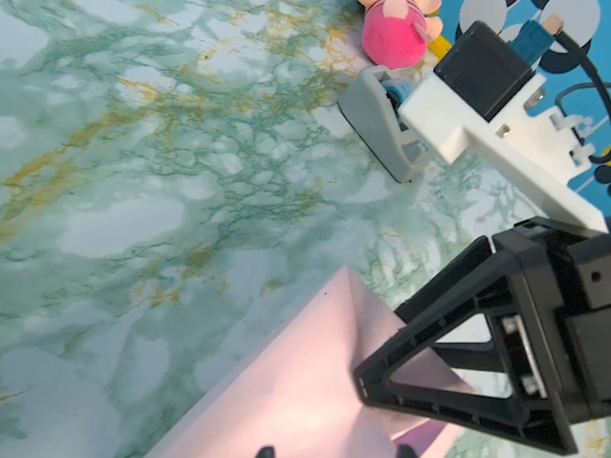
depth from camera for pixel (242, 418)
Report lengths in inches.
approximately 6.0 in
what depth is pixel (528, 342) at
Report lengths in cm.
approximately 13.4 cm
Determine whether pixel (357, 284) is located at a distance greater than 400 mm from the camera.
no
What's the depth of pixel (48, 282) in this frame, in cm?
approximately 26.8 cm
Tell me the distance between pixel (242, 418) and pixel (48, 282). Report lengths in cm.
approximately 18.2 cm
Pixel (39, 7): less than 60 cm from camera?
yes
